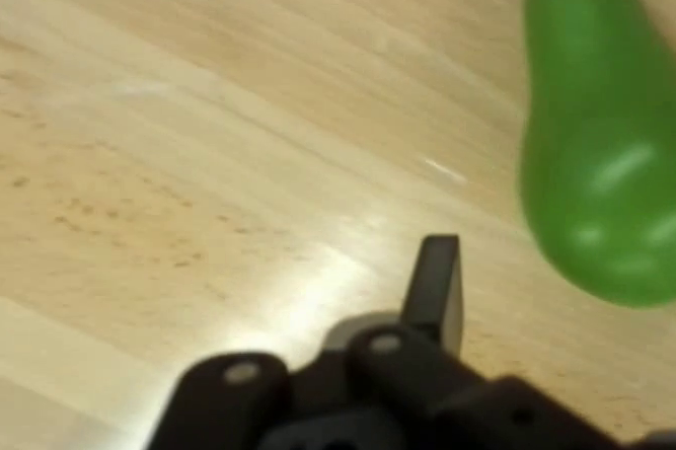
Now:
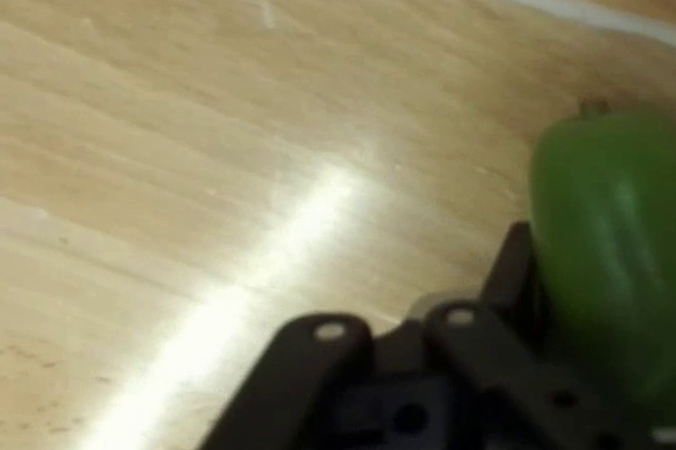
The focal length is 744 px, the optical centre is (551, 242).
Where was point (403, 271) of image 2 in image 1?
[453, 126]
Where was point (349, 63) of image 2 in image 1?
out of view
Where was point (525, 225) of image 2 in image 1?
hidden
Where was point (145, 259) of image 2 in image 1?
[273, 113]
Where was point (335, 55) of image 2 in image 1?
out of view
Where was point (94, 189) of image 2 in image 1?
[249, 57]
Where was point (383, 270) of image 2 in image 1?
[439, 124]
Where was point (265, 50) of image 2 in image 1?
out of view
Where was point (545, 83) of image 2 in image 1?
out of view
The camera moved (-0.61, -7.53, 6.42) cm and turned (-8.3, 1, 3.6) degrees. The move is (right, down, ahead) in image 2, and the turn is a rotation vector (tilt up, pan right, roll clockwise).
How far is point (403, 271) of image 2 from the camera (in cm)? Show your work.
Match in image 1: (453, 126)
Lens distortion: small
Without the rotation = (453, 126) rotated by (8.3, -1, -3.6) degrees = (425, 19)
Parallax in y = 19 − 271 = -252 px
Pixels from centre = 19 − 242 = -223 px
Depth = (focal length × move down − pixels from centre × move ahead) ÷ parallax = (744 × (-7.53) − (-223) × 6.42) ÷ (-252) = (-5602.32 − (-1431.66)) ÷ (-252) = -4170.66 ÷ (-252) = 16.6 cm
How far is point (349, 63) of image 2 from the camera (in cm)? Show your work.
Match in image 1: out of view, so can't triangulate
Depth ≈ 14.1 cm
